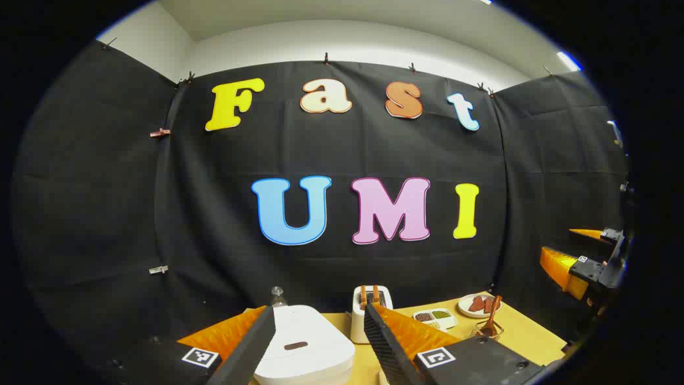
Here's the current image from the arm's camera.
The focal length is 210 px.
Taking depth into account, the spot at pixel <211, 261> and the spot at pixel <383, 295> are 29 inches apart.
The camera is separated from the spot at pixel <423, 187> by 34 inches.
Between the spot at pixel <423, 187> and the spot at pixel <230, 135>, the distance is 35 inches.
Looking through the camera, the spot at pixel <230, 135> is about 32 inches away.
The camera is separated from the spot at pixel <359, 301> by 22 inches.
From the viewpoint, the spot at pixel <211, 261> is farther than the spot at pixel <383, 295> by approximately 6 inches.
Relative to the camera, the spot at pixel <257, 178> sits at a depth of 31 inches.
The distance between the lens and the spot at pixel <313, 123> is 34 inches.
